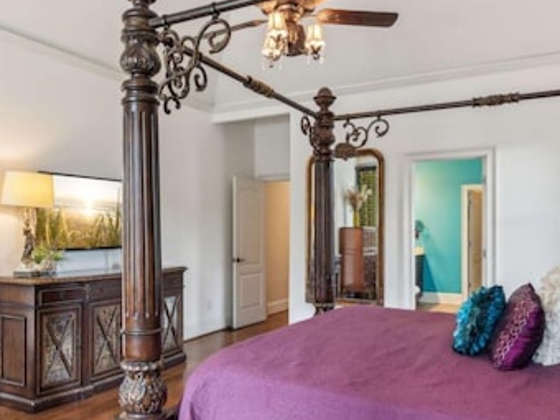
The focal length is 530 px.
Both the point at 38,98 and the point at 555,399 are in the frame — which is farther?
the point at 38,98

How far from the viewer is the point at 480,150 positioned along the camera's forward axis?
5.12 metres

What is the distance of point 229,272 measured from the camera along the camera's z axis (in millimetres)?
6712

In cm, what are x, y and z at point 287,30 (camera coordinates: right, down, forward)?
(3, -98, 295)

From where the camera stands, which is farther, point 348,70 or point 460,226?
point 460,226

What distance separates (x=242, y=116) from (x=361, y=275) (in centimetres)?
229

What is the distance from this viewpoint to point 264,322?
7.22m

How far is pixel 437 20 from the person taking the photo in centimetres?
494

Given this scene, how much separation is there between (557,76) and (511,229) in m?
1.39

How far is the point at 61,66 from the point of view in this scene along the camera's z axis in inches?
177

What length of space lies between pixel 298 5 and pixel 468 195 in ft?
21.1

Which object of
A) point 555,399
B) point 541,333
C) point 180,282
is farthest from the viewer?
point 180,282

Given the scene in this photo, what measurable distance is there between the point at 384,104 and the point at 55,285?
11.9ft

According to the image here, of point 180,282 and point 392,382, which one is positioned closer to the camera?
point 392,382

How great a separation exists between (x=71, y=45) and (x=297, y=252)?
306cm

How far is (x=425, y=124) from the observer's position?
5.32m

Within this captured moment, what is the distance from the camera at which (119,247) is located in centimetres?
488

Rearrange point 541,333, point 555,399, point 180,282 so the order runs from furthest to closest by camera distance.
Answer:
point 180,282 → point 541,333 → point 555,399

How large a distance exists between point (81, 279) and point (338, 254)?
2.79 m

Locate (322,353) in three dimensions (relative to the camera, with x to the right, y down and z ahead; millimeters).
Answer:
(166, 581, 2144)

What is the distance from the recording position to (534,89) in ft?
16.1

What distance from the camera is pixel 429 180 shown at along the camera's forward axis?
346 inches

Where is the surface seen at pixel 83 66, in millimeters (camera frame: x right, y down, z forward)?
(-1767, -1279, 4686)
